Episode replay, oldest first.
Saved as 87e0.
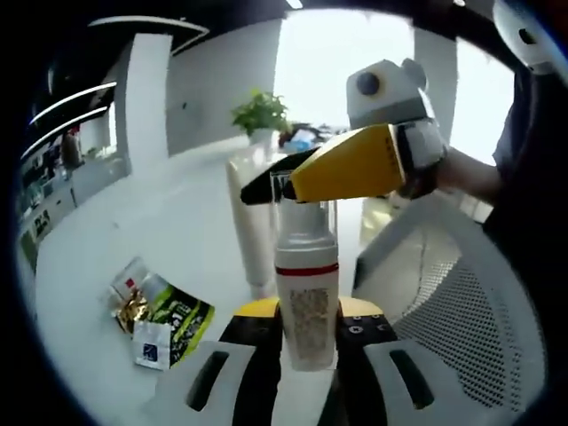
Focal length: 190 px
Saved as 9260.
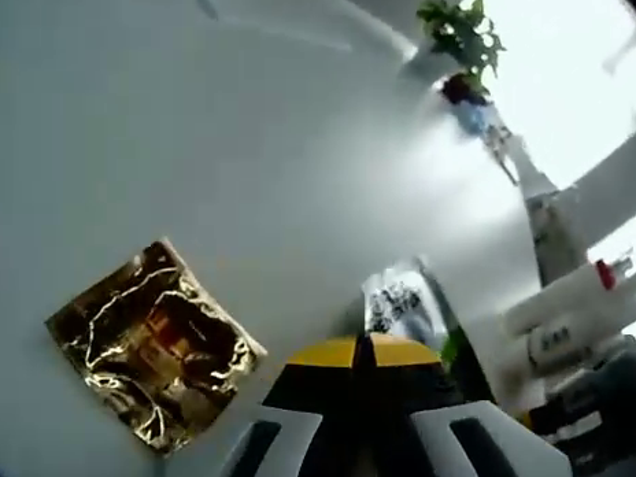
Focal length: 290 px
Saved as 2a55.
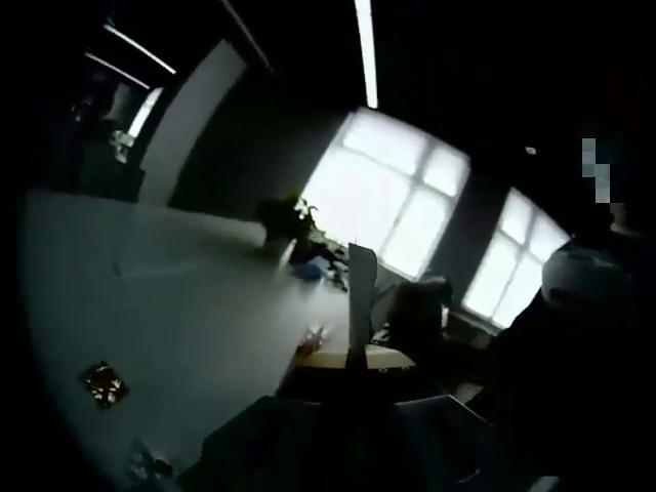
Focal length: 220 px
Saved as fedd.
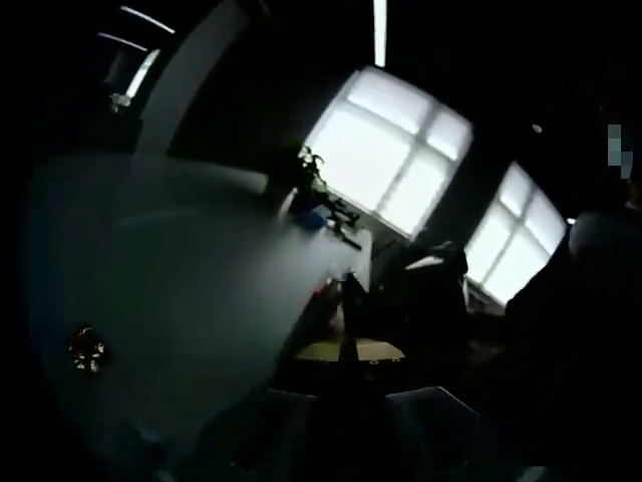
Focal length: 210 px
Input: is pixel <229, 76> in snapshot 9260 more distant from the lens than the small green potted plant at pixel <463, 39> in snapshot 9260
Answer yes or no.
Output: no
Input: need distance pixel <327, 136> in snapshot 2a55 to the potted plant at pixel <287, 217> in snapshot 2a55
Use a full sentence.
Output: The Euclidean distance from pixel <327, 136> in snapshot 2a55 to the potted plant at pixel <287, 217> in snapshot 2a55 measures 1817 millimetres.
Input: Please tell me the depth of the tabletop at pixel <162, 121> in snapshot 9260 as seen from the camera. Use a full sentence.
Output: The z-distance from the camera to the tabletop at pixel <162, 121> in snapshot 9260 is 134 millimetres.
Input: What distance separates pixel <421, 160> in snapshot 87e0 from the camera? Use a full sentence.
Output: From where the picture was taken, pixel <421, 160> in snapshot 87e0 is about 76 millimetres away.
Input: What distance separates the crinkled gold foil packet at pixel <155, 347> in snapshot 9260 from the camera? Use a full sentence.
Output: Along the camera's viewing axis, the crinkled gold foil packet at pixel <155, 347> in snapshot 9260 is 85 millimetres out.
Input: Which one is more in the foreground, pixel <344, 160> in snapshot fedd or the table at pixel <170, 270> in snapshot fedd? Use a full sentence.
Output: Of the table at pixel <170, 270> in snapshot fedd and pixel <344, 160> in snapshot fedd, the one nearer the lens is the table at pixel <170, 270> in snapshot fedd.
